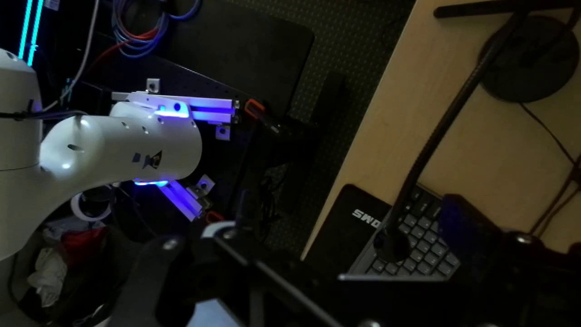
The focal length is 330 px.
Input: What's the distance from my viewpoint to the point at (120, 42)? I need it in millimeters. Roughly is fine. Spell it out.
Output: Seven hundred fifty-two millimetres
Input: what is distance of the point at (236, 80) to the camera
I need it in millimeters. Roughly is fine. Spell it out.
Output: Six hundred eighty-seven millimetres
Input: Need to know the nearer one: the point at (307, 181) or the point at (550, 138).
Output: The point at (550, 138)
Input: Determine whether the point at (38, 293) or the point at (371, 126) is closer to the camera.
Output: The point at (371, 126)
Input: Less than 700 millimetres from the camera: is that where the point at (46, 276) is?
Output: No
